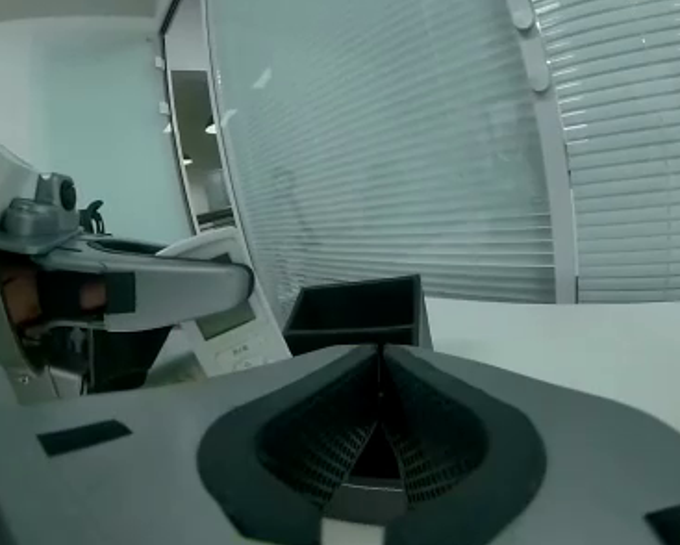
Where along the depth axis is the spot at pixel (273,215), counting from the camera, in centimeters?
Close to 92.6 centimeters.

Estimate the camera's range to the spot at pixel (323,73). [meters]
About 0.547 meters.

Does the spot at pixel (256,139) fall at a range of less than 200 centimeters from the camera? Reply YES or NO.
YES

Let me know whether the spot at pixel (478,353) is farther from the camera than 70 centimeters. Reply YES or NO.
NO

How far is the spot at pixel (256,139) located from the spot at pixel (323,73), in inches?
Approximately 14.7 inches.

